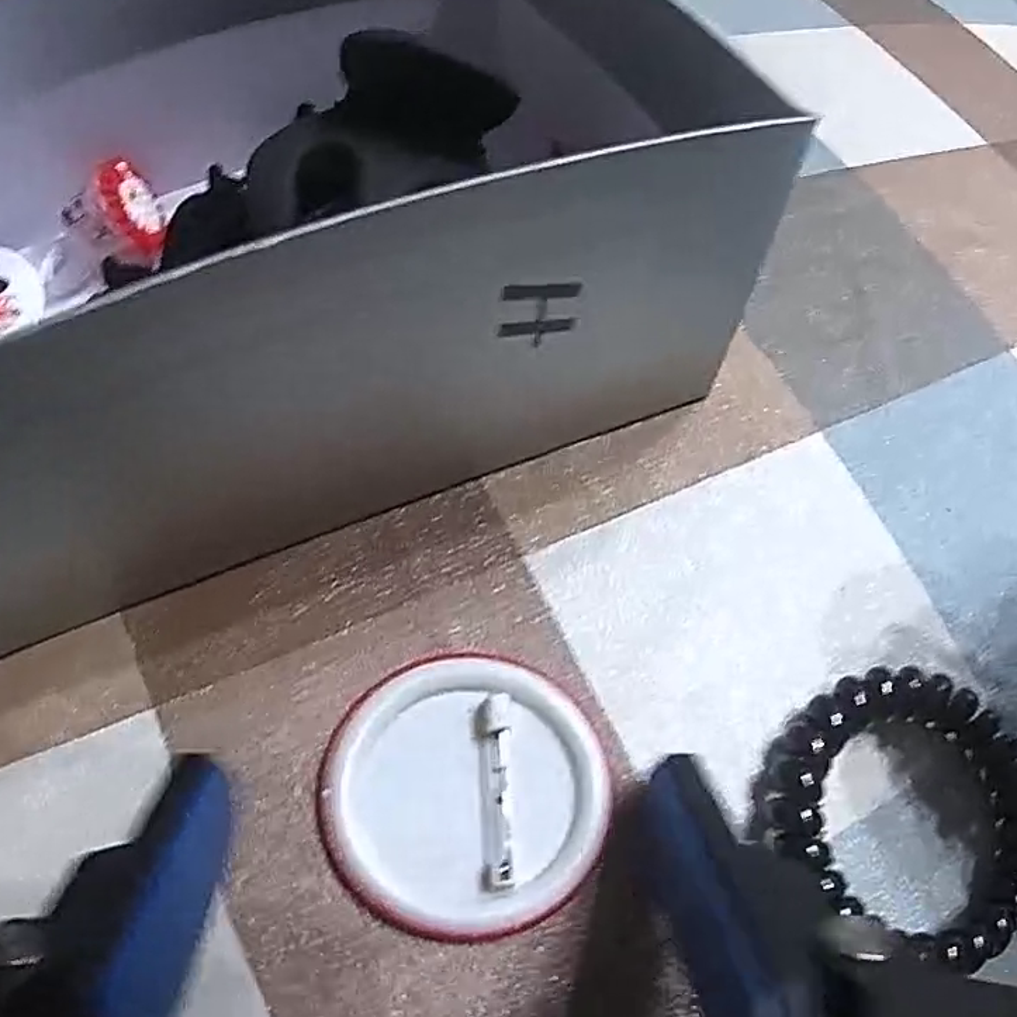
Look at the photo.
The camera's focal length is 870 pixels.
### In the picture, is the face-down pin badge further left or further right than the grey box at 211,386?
right

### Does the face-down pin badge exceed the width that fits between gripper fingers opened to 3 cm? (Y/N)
Y

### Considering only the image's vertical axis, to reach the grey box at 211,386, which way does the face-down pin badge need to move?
up

